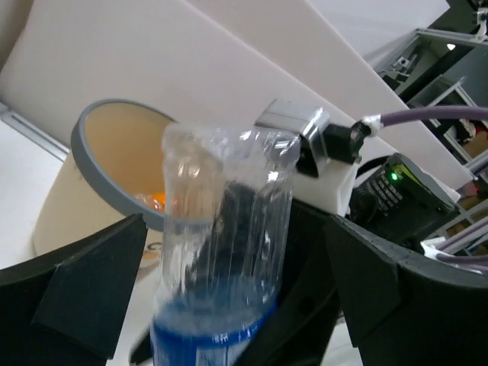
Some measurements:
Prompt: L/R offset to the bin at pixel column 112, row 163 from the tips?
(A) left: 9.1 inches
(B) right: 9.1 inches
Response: (A) left: 9.1 inches

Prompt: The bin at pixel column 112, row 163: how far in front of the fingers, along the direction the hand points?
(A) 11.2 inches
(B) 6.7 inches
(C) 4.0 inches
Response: (A) 11.2 inches

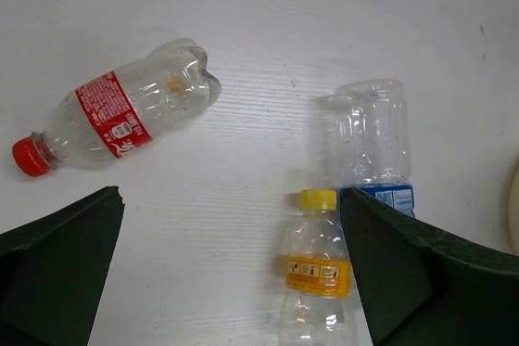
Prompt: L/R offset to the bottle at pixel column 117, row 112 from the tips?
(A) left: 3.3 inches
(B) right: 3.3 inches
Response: (A) left: 3.3 inches

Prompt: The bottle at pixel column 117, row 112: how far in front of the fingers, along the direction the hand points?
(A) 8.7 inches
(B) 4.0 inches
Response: (B) 4.0 inches

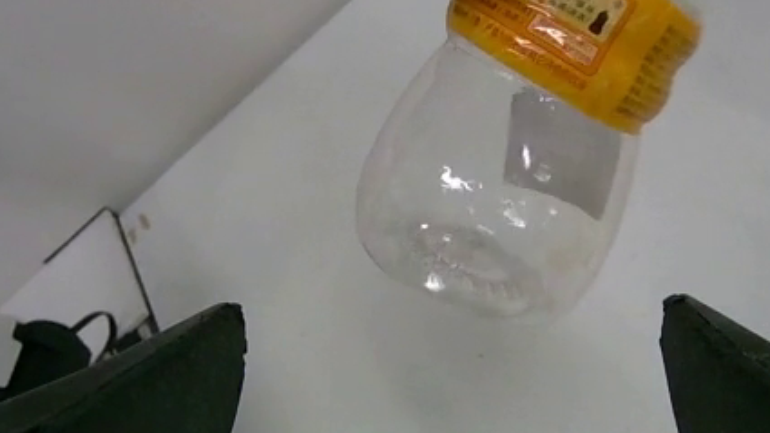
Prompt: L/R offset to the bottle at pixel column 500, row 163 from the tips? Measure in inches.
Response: Right: 0.4 inches.

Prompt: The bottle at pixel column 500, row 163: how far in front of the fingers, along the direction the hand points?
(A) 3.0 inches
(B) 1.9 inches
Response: (B) 1.9 inches

